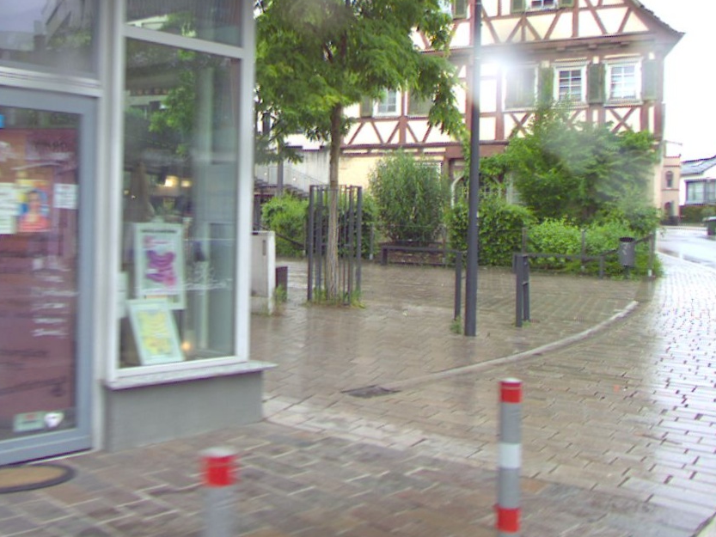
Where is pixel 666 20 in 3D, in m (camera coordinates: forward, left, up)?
(27.69, -8.90, 7.14)

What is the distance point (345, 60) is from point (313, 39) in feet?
3.44

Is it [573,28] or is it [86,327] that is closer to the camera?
[86,327]

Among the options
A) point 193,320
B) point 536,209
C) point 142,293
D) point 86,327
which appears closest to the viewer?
point 86,327

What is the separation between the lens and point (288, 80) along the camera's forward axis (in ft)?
39.1

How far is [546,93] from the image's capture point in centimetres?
2557

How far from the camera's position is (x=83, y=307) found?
503 centimetres

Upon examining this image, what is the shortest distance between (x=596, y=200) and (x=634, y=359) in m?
18.2

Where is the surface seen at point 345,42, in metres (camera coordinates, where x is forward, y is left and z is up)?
(13.14, 0.20, 3.32)

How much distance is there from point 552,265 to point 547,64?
7.85 meters

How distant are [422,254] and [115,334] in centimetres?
2132

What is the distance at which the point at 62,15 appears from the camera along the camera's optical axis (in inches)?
192

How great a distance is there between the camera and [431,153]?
1183 inches

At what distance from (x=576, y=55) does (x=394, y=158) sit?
6474mm

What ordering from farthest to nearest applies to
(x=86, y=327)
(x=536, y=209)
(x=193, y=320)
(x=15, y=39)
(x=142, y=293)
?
(x=536, y=209)
(x=193, y=320)
(x=142, y=293)
(x=86, y=327)
(x=15, y=39)

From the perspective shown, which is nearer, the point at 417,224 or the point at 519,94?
the point at 417,224

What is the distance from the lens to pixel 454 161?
30061 millimetres

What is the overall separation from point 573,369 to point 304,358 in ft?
8.47

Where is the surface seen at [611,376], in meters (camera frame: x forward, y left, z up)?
(8.74, -2.27, -0.95)

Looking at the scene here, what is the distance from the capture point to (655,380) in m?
8.66

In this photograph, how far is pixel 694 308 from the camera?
15.3 meters

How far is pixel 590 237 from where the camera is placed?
23.4 m

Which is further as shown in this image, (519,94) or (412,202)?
(519,94)
